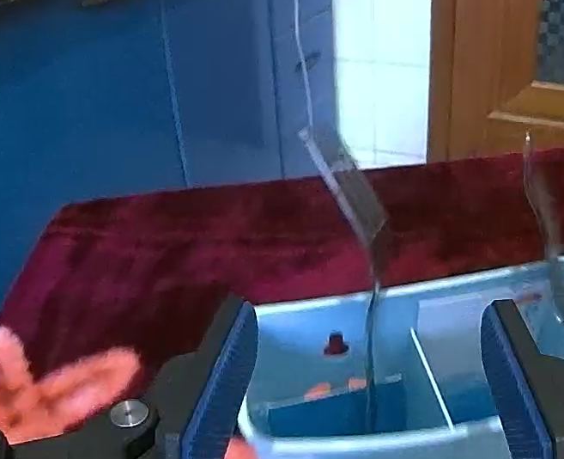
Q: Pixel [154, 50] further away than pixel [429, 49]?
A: no
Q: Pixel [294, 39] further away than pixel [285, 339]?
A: yes
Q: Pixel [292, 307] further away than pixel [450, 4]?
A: no
